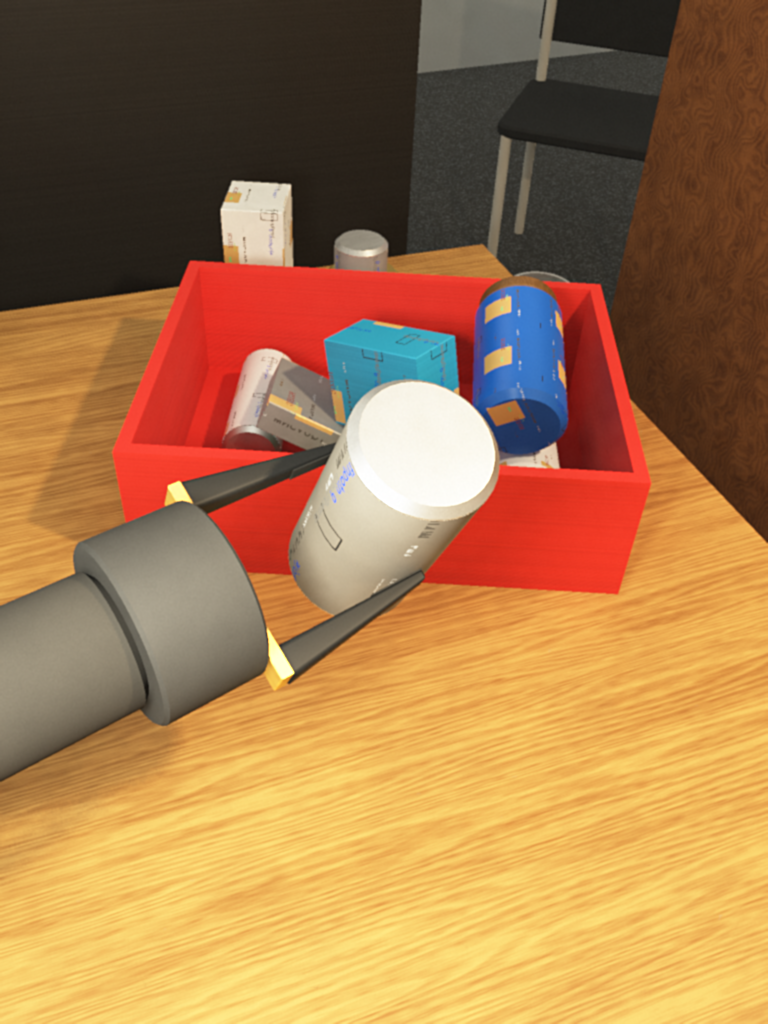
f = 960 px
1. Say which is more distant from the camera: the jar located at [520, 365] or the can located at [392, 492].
The jar
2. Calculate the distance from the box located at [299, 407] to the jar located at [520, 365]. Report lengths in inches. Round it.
8 inches
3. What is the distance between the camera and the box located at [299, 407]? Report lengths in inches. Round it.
32 inches
